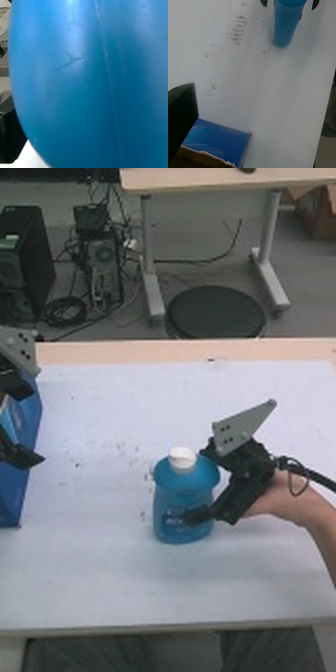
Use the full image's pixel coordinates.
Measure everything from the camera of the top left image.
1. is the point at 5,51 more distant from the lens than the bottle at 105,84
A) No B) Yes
B) Yes
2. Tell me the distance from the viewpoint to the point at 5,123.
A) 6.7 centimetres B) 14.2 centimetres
A) 6.7 centimetres
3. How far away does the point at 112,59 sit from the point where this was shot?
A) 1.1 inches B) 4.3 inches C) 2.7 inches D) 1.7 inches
D) 1.7 inches
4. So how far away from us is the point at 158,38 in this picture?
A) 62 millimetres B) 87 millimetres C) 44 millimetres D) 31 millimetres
C) 44 millimetres
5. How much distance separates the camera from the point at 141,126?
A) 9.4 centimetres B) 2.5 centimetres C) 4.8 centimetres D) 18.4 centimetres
C) 4.8 centimetres
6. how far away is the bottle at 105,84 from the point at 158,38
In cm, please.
2.1 centimetres
